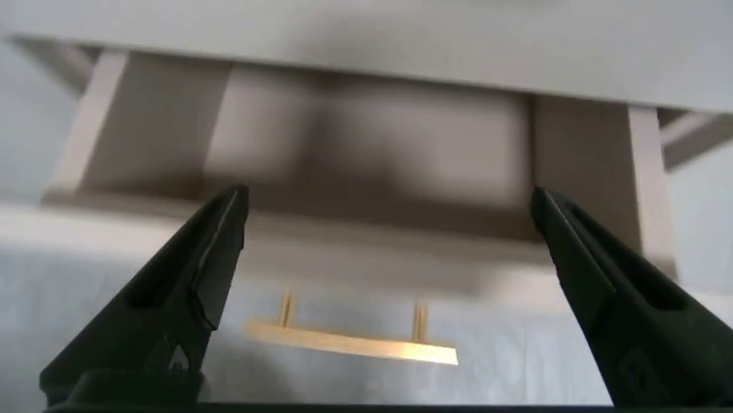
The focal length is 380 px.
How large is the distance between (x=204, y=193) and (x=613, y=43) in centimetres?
34.8

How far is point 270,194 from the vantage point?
379 millimetres

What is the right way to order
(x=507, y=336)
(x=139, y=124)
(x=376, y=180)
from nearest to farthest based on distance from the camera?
(x=139, y=124) → (x=376, y=180) → (x=507, y=336)

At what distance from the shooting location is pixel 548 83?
0.183m

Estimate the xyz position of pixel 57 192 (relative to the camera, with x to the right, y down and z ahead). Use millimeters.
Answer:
(-191, -9, 231)

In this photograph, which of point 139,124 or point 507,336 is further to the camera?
point 507,336

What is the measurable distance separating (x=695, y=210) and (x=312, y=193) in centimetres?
34.1

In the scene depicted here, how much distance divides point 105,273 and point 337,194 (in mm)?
560

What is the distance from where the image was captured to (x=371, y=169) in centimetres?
37.8

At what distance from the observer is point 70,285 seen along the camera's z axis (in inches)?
26.84

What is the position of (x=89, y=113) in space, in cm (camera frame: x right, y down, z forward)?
(-17.8, -6.1, 24.2)

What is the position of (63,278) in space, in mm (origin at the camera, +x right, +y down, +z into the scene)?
(-555, 132, 685)

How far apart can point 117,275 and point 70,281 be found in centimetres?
8.6

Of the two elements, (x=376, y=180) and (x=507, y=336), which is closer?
(x=376, y=180)

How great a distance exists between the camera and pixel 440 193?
0.369 metres

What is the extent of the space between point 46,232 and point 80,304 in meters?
0.586

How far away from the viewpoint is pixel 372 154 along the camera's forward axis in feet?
1.248

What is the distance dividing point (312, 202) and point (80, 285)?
1.889ft

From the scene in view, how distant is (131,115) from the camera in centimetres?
26.4

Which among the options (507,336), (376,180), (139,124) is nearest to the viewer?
(139,124)

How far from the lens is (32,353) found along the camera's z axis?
2.119 ft

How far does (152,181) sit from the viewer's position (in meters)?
0.302
